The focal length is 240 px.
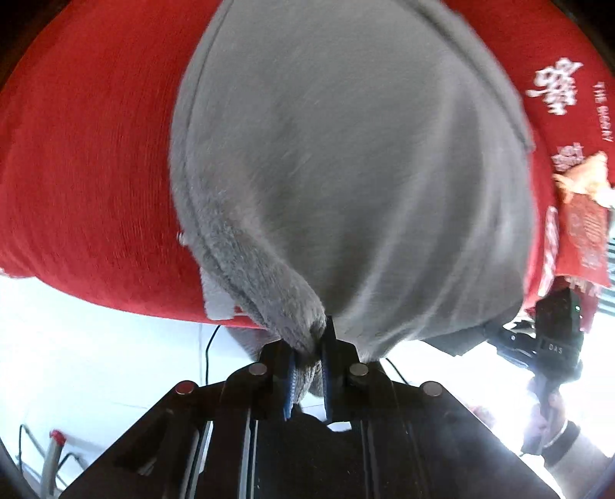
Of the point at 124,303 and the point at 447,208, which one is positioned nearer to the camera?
the point at 124,303

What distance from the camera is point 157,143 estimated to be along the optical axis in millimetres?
90

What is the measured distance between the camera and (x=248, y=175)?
11.1 cm

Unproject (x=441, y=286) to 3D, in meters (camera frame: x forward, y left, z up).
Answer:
(0.168, -0.107, -0.020)

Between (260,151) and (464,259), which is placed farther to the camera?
(464,259)

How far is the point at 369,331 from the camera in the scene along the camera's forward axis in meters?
0.18

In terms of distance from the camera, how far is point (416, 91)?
0.11 metres

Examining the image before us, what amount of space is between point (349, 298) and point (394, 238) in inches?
1.96

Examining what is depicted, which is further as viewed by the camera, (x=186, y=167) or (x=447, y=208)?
(x=447, y=208)

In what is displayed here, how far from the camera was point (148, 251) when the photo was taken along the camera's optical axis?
0.11 meters

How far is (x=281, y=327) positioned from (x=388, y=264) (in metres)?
0.09

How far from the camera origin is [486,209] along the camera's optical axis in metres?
0.15

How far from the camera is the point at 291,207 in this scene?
0.423 feet

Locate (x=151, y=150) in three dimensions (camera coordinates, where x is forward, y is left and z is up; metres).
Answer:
(0.091, 0.080, 0.057)

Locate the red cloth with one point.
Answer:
[88, 153]

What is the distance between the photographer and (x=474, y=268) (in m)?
0.18

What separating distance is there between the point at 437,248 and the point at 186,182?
169 mm

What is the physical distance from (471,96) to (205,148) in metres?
0.19

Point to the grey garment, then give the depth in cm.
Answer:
(346, 172), 12.5 cm
